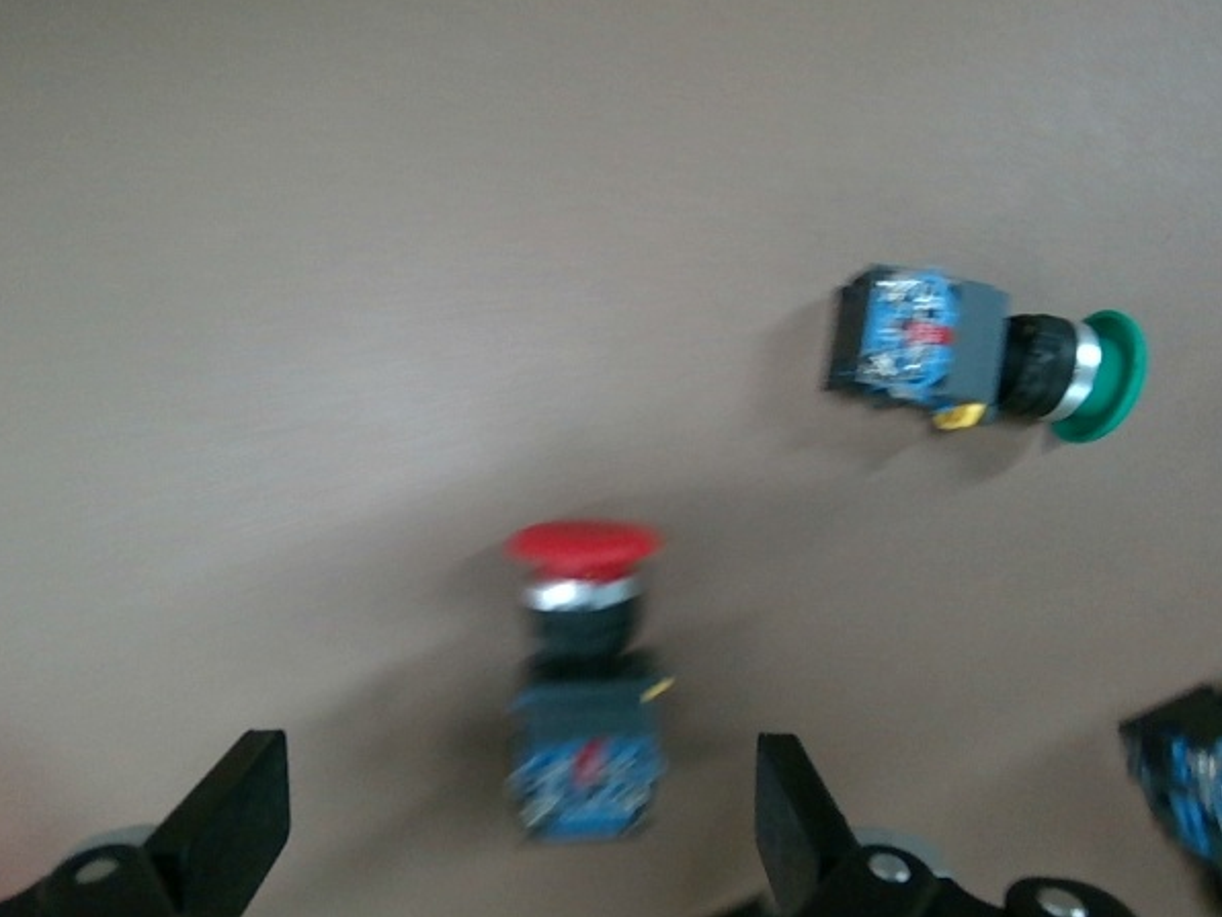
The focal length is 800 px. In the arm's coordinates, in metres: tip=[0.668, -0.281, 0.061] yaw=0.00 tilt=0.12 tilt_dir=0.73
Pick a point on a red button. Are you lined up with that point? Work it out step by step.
Red button: pixel (587, 690)
Going straight down, the gripper lands at: (520, 693)
Error right in the picture ≈ 0.017 m
Error up in the picture ≈ 0.000 m
Picture right, in the arm's axes = (cos(yaw), sin(yaw)) = (cos(0.00), sin(0.00)) = (1.000, 0.000)
Picture up, in the arm's axes = (-sin(yaw), cos(yaw)) = (0.000, 1.000)
Move = error right × picture right + error up × picture up = 0.017 × (1.000, 0.000) + 0.000 × (0.000, 1.000) = (0.017, 0.000) m
Goal = tip + move = (0.668, -0.281) + (0.017, 0.000) = (0.685, -0.281) m
Distance to move = √(0.017² + 0.000²) = 0.017 m
Lined up (within 0.02 m)? 0.017 < 0.02, so yes
